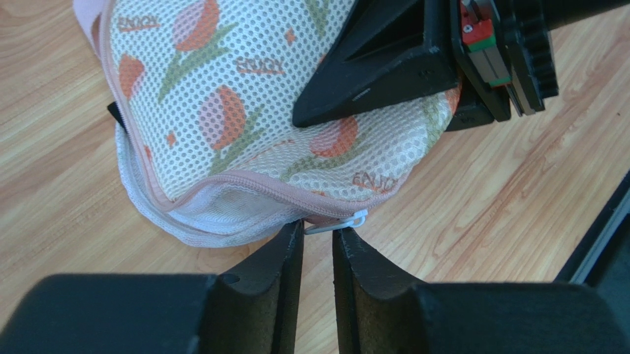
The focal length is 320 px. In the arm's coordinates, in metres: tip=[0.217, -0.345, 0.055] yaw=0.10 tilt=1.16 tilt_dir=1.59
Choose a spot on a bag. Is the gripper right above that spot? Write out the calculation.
Bag: at (230, 173)
Where the gripper would land: (317, 220)
Error right in the image ≈ -0.040 m
Error up in the image ≈ 0.014 m
Image right, in the arm's axes = (cos(yaw), sin(yaw)) = (cos(0.10), sin(0.10)) = (0.995, 0.100)
Image up, in the arm's axes = (-sin(yaw), cos(yaw)) = (-0.100, 0.995)
Move = error right × image right + error up × image up = -0.040 × (0.995, 0.100) + 0.014 × (-0.100, 0.995) = (-0.041, 0.010) m
New position = tip + move = (0.217, -0.345) + (-0.041, 0.010) = (0.176, -0.335) m
Distance to move = √((-0.041)² + 0.010²) = 0.042 m
Lined up (within 0.02 m)? 0.042 ≥ 0.02, so no
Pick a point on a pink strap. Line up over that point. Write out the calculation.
Pink strap: at (86, 16)
Where the gripper would land: (317, 220)
Error right in the image ≈ -0.138 m
Error up in the image ≈ 0.121 m
Image right, in the arm's axes = (cos(yaw), sin(yaw)) = (cos(0.10), sin(0.10)) = (0.995, 0.100)
Image up, in the arm's axes = (-sin(yaw), cos(yaw)) = (-0.100, 0.995)
Move = error right × image right + error up × image up = -0.138 × (0.995, 0.100) + 0.121 × (-0.100, 0.995) = (-0.149, 0.107) m
New position = tip + move = (0.217, -0.345) + (-0.149, 0.107) = (0.068, -0.238) m
Distance to move = √((-0.149)² + 0.107²) = 0.183 m
Already lined up (within 0.02 m)? 0.183 ≥ 0.02, so no
